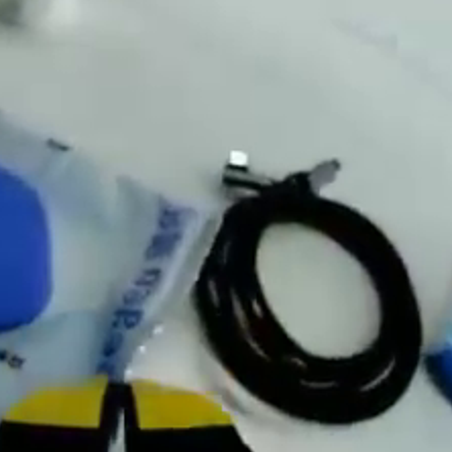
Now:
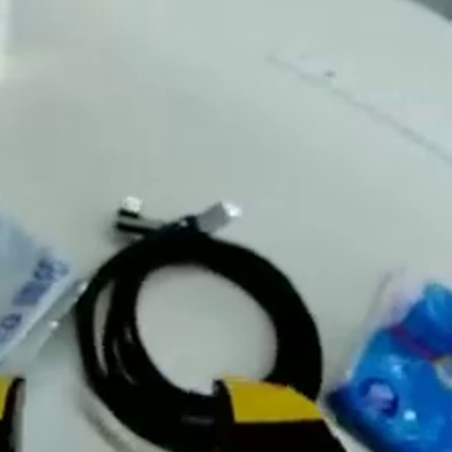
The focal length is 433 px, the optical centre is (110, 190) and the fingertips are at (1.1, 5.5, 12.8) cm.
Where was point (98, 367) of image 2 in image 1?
[219, 330]
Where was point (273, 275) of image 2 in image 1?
[378, 238]
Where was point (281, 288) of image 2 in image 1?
[386, 251]
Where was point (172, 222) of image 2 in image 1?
[282, 179]
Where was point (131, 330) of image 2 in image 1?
[254, 291]
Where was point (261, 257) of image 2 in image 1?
[366, 219]
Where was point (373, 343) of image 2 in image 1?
out of view
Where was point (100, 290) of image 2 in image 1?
[221, 248]
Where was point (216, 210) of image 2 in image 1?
[324, 168]
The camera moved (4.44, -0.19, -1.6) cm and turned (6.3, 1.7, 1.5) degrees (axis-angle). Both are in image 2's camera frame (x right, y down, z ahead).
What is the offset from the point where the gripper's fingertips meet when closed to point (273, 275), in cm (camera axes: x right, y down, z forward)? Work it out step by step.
Same point in image 1: (378, 238)
Lens distortion: too large to triangulate
Depth by eye ≈ 19.1 cm
Right of the camera ≈ 7.7 cm
Down from the camera ≈ 4.0 cm
Offset = (right, down, depth) − fingertips = (7.7, 4.0, 19.1) − (1.1, 5.5, 12.8) = (6.6, -1.5, 6.3) cm
If I closed now, would that point be between the fingertips? no
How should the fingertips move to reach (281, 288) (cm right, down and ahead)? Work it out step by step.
Same point in image 1: (386, 251)
Lens distortion: too large to triangulate
Depth by eye ≈ 18.7 cm
Right of the camera ≈ 8.0 cm
Down from the camera ≈ 4.5 cm
Offset = (right, down, depth) − fingertips = (8.0, 4.5, 18.7) − (1.1, 5.5, 12.8) = (6.9, -1.0, 5.9) cm
If I closed now, would that point be between the fingertips? no
